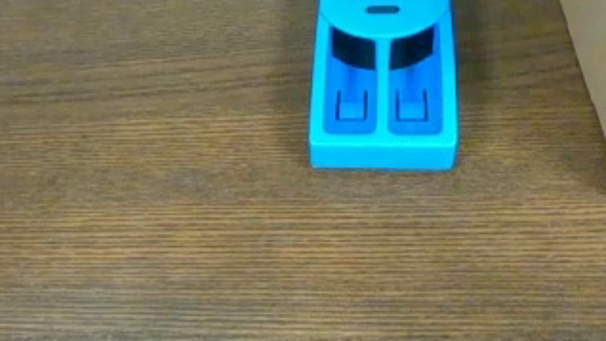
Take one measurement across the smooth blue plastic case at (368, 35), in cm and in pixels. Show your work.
True size ≈ 5.1 cm
Opposite edges: (317, 35), (452, 35)
Apparent size = 452 - 317 = 135 px
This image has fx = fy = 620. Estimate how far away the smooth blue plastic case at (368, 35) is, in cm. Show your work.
Distance from the camera = focal length * true size / apparent size = 620 * 5.1 / 135 = 23.4 cm
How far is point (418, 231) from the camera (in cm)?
22.0
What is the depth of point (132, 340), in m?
0.214
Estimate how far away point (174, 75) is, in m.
0.278
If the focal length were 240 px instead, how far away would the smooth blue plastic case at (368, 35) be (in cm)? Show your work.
Distance from the camera = focal length * true size / apparent size = 240 * 5.1 / 135 = 9.1 cm
